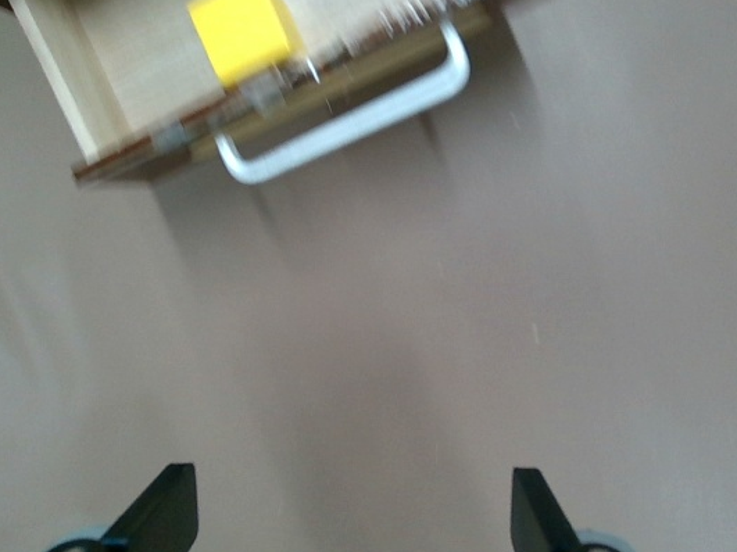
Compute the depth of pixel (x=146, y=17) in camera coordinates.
14.9 inches
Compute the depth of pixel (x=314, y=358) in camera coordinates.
20.4 inches
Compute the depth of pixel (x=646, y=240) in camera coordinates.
17.8 inches
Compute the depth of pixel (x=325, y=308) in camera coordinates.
20.1 inches
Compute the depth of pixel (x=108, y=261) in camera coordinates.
21.5 inches
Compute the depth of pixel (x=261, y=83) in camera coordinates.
12.1 inches
